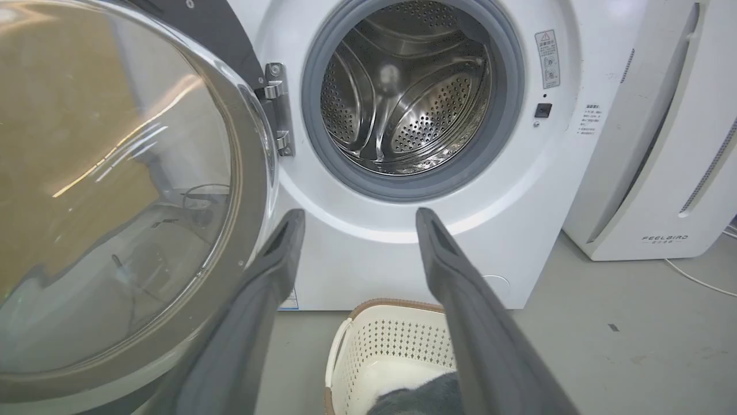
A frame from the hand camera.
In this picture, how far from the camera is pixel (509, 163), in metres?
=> 0.481 m
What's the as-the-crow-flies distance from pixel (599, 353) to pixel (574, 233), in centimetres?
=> 40.9 cm
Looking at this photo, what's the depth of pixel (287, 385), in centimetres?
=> 53.7 cm
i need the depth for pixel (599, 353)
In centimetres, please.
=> 58.0 cm
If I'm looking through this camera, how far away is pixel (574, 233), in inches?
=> 34.6 in
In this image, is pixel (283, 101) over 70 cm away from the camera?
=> No
